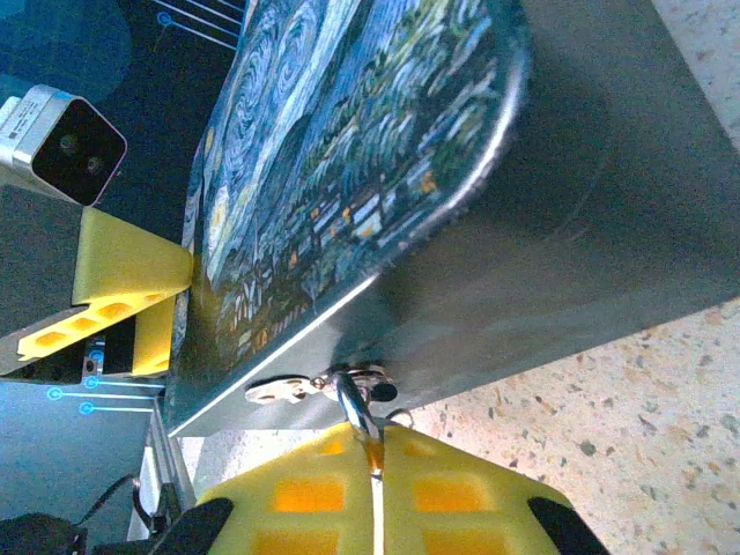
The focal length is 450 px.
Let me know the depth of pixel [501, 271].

62 mm.

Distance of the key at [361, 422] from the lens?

85 mm.

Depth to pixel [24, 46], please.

539 mm.

